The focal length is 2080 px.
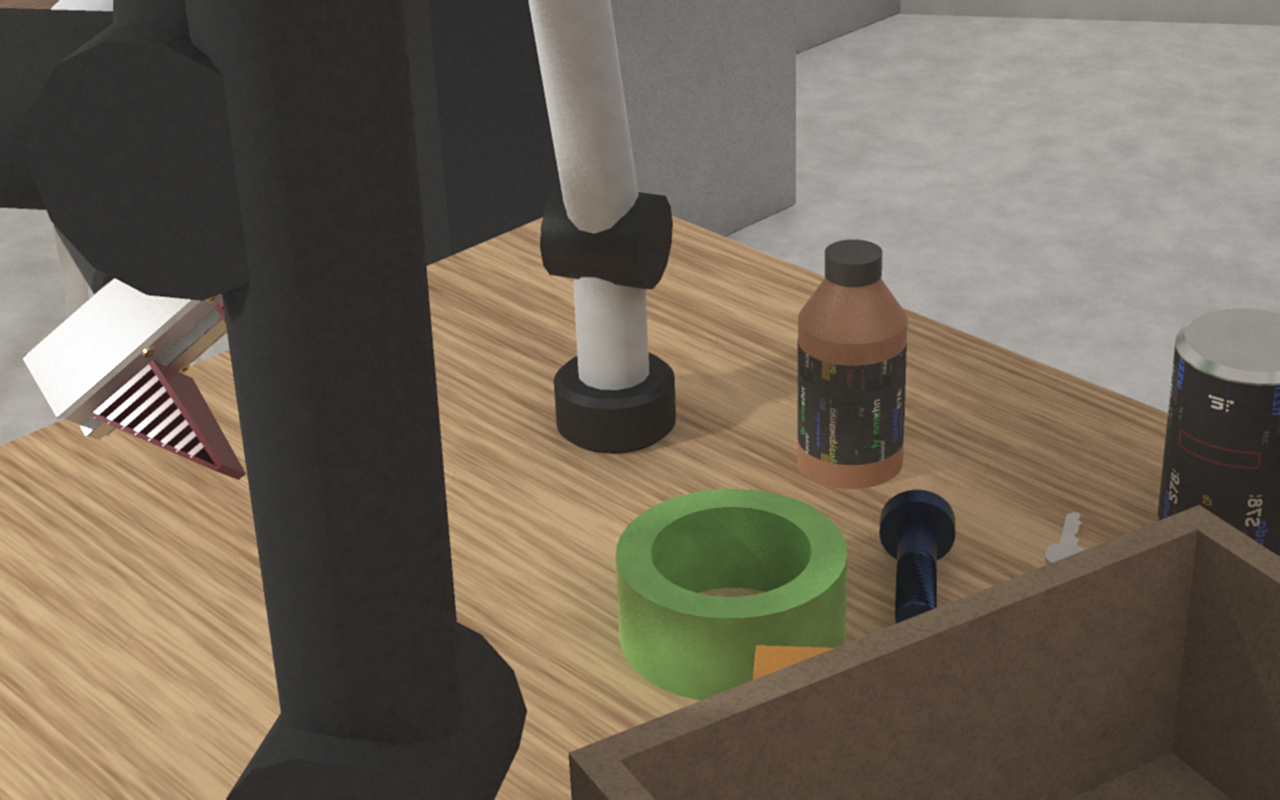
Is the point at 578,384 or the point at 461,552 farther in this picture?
the point at 578,384

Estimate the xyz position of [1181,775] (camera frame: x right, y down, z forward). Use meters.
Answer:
(0.234, 0.162, 0.899)

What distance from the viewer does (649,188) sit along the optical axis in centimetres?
268.8

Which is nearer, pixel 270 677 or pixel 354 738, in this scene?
pixel 354 738

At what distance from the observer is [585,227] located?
1097 millimetres

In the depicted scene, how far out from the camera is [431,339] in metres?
0.646

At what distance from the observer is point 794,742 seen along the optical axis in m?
0.784

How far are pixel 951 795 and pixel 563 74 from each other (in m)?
0.408

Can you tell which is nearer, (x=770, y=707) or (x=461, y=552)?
(x=770, y=707)

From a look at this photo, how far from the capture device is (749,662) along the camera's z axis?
948mm

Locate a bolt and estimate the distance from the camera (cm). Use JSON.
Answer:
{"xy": [916, 547], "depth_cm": 101.3}

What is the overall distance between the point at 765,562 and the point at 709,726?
0.274 meters

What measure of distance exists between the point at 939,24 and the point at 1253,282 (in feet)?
3.405

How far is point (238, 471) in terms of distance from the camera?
82.3cm

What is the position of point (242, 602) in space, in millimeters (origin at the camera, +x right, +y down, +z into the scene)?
(-200, 102, 1044)

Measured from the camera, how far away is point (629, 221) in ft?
3.583

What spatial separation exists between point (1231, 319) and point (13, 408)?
179.4 cm

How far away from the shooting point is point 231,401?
1223 millimetres
